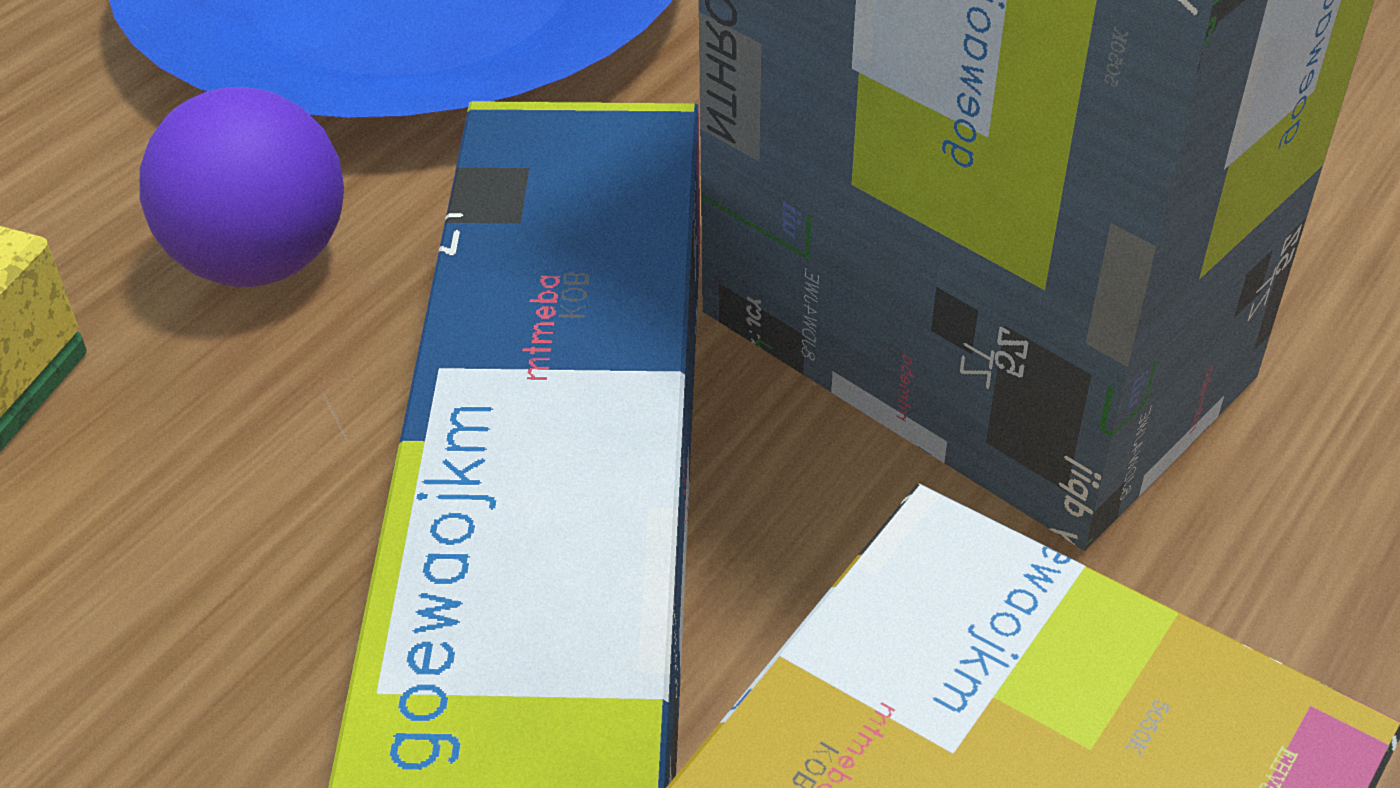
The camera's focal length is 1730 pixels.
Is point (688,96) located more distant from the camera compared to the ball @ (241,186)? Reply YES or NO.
YES
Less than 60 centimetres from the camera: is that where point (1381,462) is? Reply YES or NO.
YES
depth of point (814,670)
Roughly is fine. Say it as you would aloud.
twenty-two centimetres
